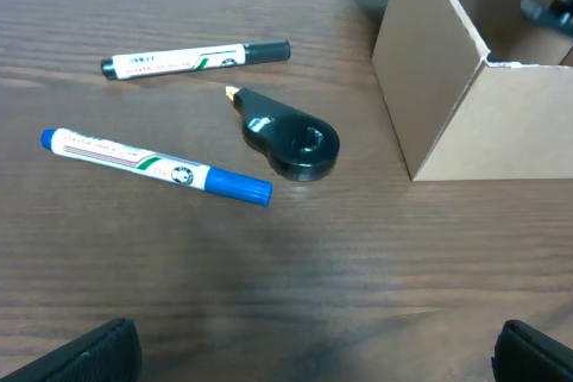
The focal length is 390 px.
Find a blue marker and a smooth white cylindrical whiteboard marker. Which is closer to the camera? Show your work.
Blue marker: at (186, 173), depth ≈ 22.6 cm
Smooth white cylindrical whiteboard marker: at (125, 67), depth ≈ 26.9 cm
Compare the depths: 22.6 < 26.9
Closer: blue marker
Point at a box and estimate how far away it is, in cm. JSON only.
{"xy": [527, 118], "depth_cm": 22.1}
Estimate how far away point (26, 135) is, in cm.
24.1
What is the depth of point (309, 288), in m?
0.21
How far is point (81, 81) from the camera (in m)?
0.27
